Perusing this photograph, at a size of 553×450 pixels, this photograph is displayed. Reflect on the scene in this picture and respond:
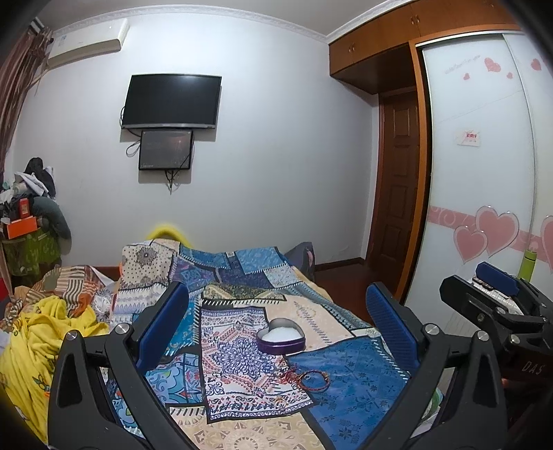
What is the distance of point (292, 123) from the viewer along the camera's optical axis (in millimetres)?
1695

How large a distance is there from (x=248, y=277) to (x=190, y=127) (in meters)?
1.141

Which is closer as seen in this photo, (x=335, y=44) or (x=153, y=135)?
(x=153, y=135)

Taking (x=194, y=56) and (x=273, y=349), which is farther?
(x=194, y=56)

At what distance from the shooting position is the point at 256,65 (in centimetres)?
144.7

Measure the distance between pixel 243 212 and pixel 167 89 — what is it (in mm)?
1157

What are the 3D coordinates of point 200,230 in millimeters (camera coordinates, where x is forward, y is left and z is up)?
(1578, 594, -55)

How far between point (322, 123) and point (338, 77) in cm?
57.9

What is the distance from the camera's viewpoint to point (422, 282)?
1072mm

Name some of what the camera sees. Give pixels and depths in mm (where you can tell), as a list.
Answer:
- wardrobe door (484,173)
- TV (172,100): 1210 mm
- yellow blanket (38,339)
- patchwork bedspread (352,391): 258 mm
- purple heart-shaped box (280,336): 409 mm

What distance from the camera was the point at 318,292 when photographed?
0.787 meters

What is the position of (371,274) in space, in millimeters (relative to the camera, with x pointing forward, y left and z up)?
(2118, -1027, -558)

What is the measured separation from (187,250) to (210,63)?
1.453 m

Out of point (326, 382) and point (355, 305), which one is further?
point (355, 305)

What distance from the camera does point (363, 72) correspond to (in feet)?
4.913

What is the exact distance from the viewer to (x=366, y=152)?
211.0 centimetres

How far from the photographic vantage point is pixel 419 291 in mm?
1091

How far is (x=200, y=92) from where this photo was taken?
4.205 ft
